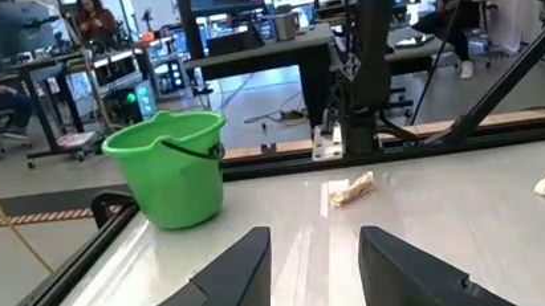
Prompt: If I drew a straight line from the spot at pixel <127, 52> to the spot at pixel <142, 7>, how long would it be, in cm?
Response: 62.0

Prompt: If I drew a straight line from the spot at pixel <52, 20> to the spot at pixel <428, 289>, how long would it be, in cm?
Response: 480.8

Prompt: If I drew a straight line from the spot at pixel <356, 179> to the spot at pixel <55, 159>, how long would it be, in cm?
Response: 422.4

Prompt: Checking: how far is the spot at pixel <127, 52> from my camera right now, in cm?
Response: 456.6

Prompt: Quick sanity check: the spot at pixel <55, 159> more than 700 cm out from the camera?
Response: No.

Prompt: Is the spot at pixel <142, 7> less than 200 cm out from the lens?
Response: No.

